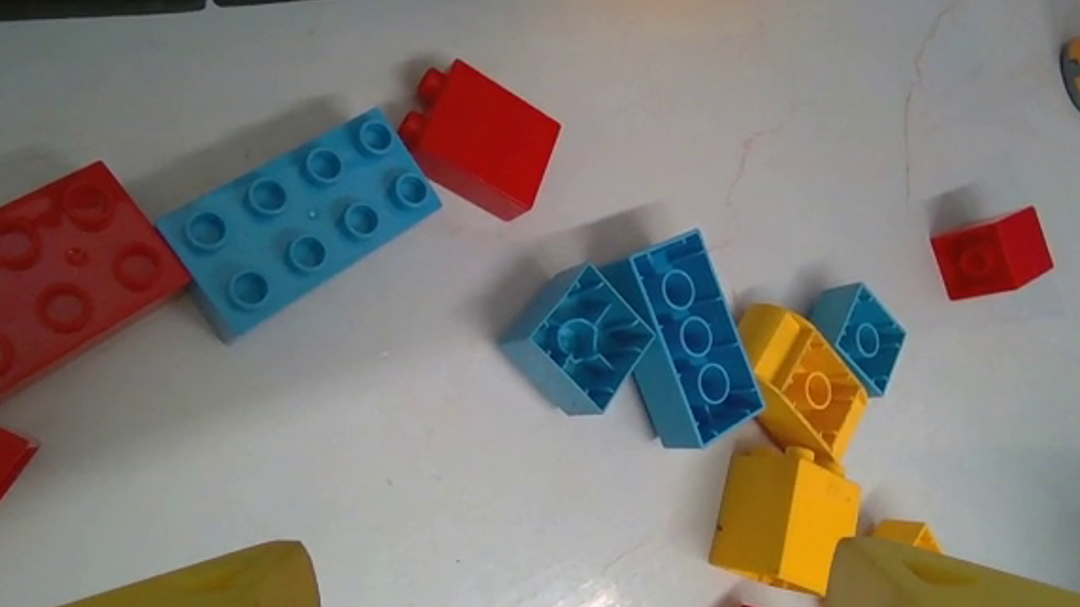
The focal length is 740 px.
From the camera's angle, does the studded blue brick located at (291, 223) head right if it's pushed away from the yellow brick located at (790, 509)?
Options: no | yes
no
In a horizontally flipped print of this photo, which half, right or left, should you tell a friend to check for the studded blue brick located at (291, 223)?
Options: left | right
right
